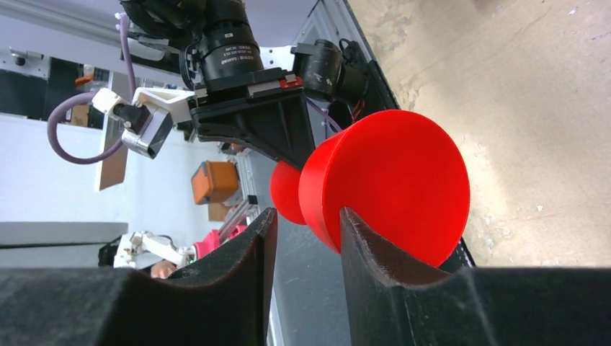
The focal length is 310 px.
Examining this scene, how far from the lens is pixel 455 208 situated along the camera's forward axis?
16.1cm

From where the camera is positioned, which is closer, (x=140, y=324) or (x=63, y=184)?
(x=140, y=324)

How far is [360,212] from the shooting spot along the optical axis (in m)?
0.154

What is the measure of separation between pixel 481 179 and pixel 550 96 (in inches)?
4.57

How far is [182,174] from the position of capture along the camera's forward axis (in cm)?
266.3

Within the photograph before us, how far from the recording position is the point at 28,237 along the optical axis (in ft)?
6.892

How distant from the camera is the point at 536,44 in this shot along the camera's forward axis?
35.4 cm

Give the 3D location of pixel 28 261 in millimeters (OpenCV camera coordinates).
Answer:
(-1960, 576, 2142)

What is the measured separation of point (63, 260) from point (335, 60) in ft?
8.731

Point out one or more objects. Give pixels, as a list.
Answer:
- red wine glass [389,180]

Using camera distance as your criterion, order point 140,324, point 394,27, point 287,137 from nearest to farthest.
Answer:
point 140,324 < point 287,137 < point 394,27

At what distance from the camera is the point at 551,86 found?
33.8cm

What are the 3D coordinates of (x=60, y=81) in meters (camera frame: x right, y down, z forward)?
(-0.783, -0.301, 0.966)

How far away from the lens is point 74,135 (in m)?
2.434

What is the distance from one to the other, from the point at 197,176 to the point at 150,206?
3.788 ft

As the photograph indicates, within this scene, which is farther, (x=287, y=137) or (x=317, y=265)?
(x=317, y=265)

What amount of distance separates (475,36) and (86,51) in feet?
2.602

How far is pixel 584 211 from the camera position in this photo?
1.006ft
